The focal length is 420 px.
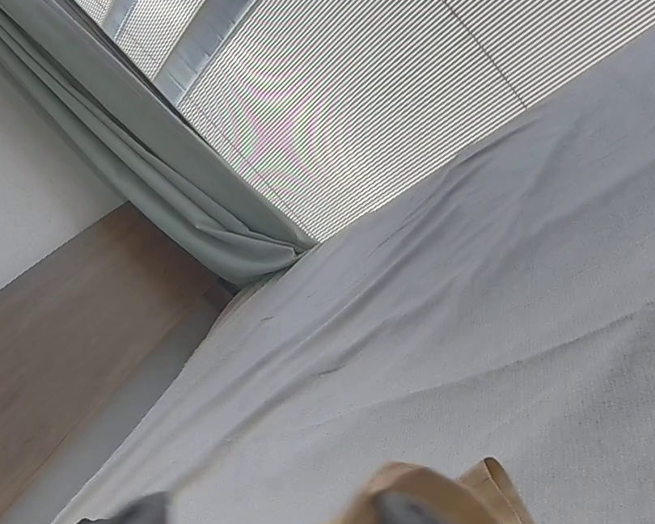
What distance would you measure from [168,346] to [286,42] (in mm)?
884

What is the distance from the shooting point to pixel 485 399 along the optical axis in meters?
0.289

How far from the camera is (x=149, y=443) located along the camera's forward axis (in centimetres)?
69.3

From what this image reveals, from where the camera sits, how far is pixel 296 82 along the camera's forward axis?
3.401 feet

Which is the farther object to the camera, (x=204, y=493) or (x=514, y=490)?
(x=204, y=493)

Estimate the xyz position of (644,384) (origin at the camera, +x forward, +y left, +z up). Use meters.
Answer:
(0.205, -0.182, -0.066)

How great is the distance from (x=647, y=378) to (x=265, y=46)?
1073mm

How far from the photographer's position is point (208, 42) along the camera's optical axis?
1061 mm

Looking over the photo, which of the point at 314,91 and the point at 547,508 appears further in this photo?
the point at 314,91

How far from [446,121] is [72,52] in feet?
3.409

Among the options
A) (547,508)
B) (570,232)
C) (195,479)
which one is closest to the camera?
(547,508)

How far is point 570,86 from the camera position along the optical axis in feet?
2.377

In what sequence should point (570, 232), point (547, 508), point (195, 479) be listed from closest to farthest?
point (547, 508)
point (570, 232)
point (195, 479)

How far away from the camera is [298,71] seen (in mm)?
1021

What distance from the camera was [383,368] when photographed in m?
0.421

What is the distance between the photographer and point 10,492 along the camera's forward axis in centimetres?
65.4

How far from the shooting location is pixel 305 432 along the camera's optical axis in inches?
16.19

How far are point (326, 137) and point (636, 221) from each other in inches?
34.33

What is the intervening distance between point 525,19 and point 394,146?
43.1 cm

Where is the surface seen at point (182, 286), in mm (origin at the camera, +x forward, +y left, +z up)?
(1235, 446, -74)

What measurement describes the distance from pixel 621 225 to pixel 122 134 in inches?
46.13

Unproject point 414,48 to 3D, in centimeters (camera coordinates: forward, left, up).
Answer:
(91.7, -21.0, 49.2)

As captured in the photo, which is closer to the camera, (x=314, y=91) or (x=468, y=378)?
(x=468, y=378)
